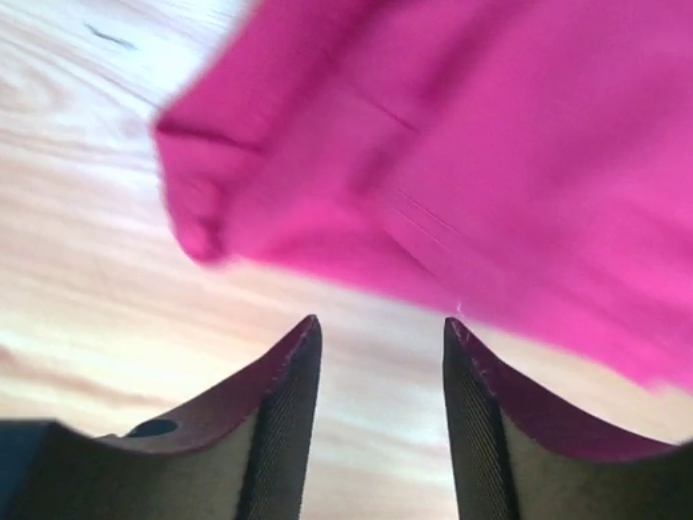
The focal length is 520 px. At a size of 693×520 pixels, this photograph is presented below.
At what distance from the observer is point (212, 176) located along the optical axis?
0.18 meters

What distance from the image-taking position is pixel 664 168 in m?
0.18

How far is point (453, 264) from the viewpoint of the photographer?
0.20 meters

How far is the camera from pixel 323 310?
214mm

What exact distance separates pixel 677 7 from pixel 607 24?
0.02 meters

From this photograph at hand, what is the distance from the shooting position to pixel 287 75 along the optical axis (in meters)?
0.16

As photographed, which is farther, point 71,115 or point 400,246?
point 400,246

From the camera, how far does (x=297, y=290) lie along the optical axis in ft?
0.68

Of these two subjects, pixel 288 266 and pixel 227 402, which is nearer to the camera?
pixel 227 402

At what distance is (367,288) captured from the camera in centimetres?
20.7

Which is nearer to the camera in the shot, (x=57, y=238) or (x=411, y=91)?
(x=411, y=91)

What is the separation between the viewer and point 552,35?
6.23 inches

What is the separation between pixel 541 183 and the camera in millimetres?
184

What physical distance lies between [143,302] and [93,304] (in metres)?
0.02

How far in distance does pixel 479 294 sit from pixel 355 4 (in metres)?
0.12

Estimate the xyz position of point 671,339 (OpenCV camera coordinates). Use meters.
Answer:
(0.151, 0.037, 0.230)

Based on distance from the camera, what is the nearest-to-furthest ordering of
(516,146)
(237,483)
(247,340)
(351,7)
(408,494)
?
(237,483), (351,7), (516,146), (247,340), (408,494)

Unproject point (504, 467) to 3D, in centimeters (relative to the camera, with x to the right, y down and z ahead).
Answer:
(2.4, 3.1, 7.6)

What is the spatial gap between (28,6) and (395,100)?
4.17 inches

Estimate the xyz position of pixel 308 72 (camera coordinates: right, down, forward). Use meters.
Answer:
(-0.012, -0.058, 0.161)

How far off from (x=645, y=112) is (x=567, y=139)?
1.14 inches

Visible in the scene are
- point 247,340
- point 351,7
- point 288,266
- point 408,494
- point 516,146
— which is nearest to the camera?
point 351,7

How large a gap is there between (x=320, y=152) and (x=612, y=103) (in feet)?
0.33
